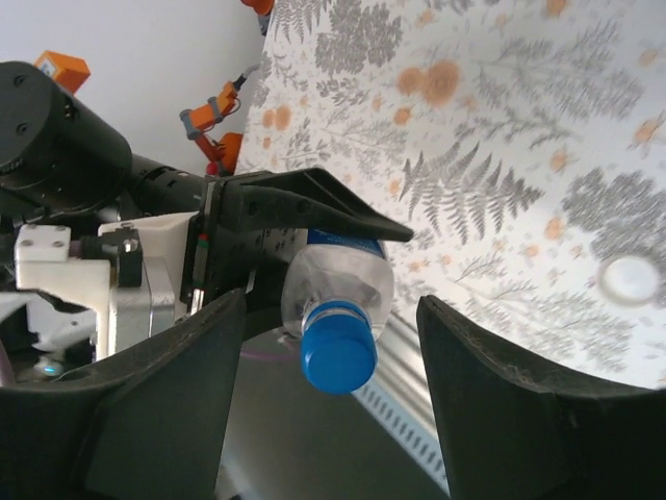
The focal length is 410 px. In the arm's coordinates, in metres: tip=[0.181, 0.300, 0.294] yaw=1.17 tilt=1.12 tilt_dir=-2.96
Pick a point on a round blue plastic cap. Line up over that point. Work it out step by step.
Round blue plastic cap: at (337, 353)
Spot straight below the gripper: (586, 269)
Gap right in the image ≈ -0.003 m
Gap up in the image ≈ -0.021 m
Image right, in the arm's axes = (cos(yaw), sin(yaw)) = (cos(1.17), sin(1.17)) = (0.390, 0.921)
Image up, in the arm's axes = (-sin(yaw), cos(yaw)) = (-0.921, 0.390)
Move = gap right × image right + gap up × image up = -0.003 × (0.390, 0.921) + (-0.021) × (-0.921, 0.390) = (0.018, -0.011) m
Goal = tip + move = (0.181, 0.300) + (0.018, -0.011) = (0.199, 0.289) m
Length of the move = √(0.018² + (-0.011)²) = 0.021 m
Already lined up (within 0.02 m)? 0.021 ≥ 0.02, so no
